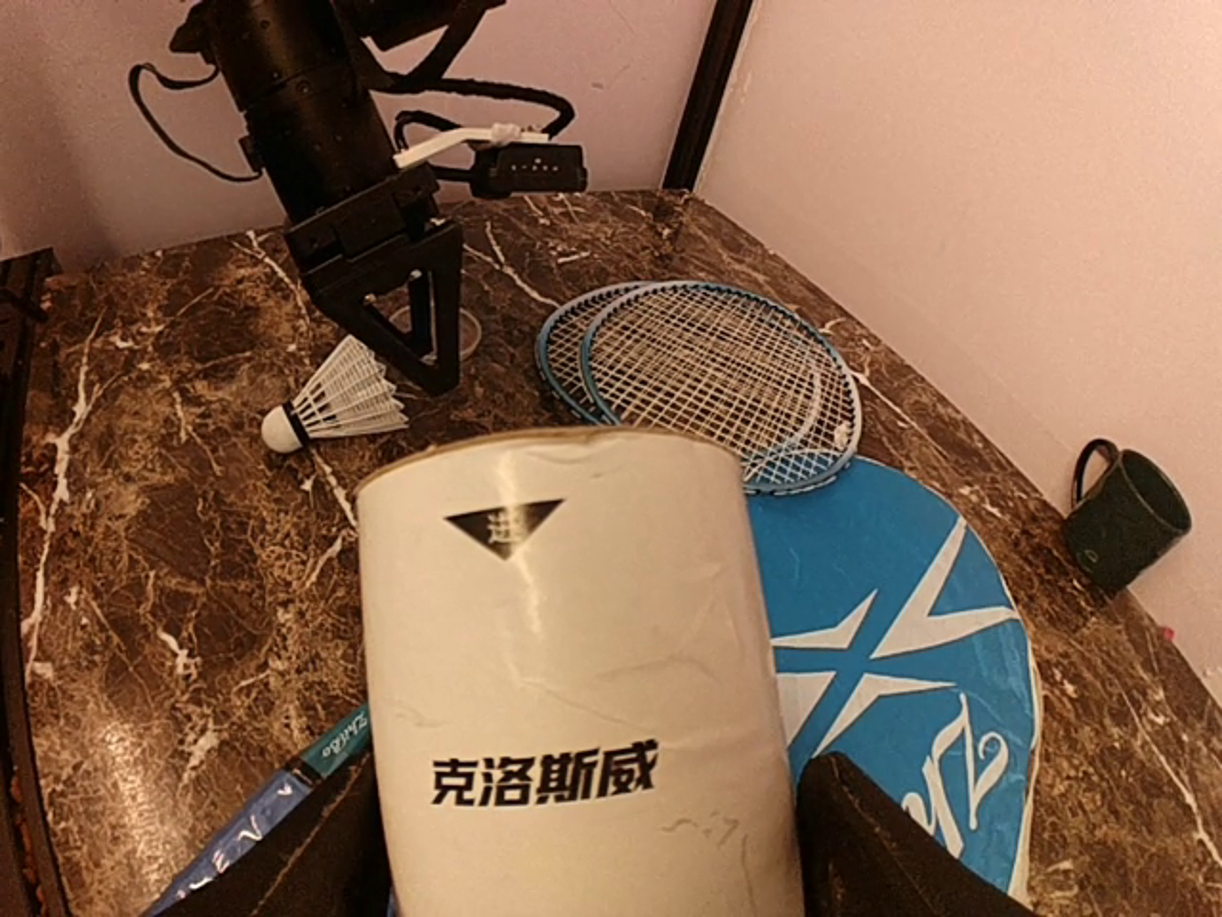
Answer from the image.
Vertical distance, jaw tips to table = 17.1 centimetres
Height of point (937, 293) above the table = 6.6 centimetres
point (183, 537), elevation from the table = 0.0 centimetres
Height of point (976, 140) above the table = 21.5 centimetres
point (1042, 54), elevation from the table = 32.1 centimetres
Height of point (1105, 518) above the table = 4.9 centimetres
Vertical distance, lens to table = 27.2 centimetres
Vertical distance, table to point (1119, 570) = 2.6 centimetres
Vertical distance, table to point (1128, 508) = 7.3 centimetres
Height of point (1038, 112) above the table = 27.0 centimetres
